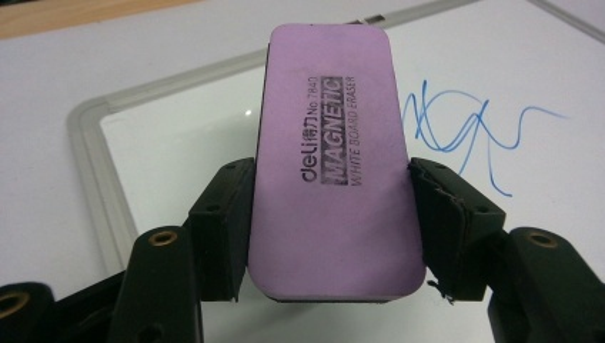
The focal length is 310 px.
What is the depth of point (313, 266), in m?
0.08
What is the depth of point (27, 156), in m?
0.18
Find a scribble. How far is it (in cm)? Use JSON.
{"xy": [475, 125], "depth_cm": 21.7}
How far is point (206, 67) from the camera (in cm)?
22.7
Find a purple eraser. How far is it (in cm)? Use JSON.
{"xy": [337, 246], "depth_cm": 8.5}
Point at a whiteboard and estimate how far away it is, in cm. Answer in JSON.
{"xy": [505, 67], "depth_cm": 25.8}
